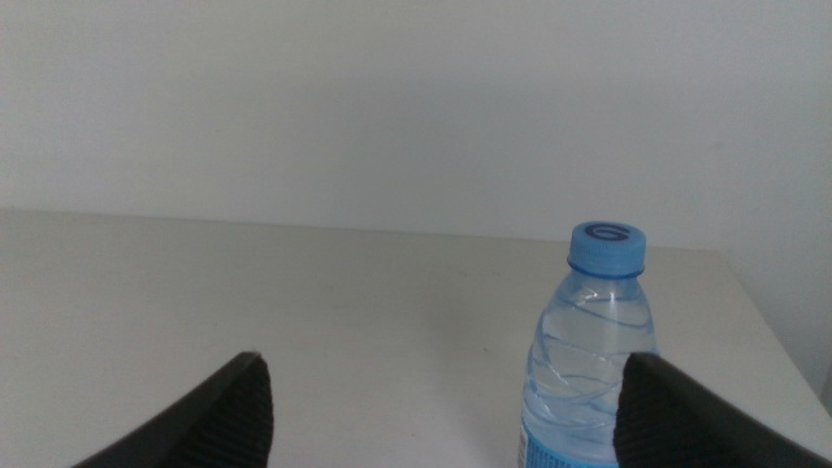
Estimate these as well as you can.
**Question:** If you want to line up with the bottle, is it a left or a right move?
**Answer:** right

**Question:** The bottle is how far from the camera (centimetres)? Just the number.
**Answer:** 24.6

